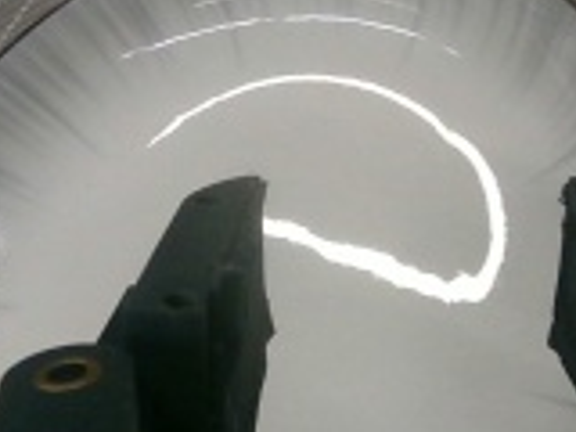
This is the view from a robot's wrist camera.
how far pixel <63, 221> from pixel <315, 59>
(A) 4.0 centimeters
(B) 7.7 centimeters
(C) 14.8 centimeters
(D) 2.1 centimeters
(B) 7.7 centimeters
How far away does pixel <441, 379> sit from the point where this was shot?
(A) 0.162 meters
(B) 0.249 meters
(A) 0.162 meters
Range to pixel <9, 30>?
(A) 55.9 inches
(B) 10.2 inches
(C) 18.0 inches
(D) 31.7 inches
(B) 10.2 inches
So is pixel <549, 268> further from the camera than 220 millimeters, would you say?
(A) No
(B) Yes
(A) No
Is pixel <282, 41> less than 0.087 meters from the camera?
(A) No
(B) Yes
(A) No
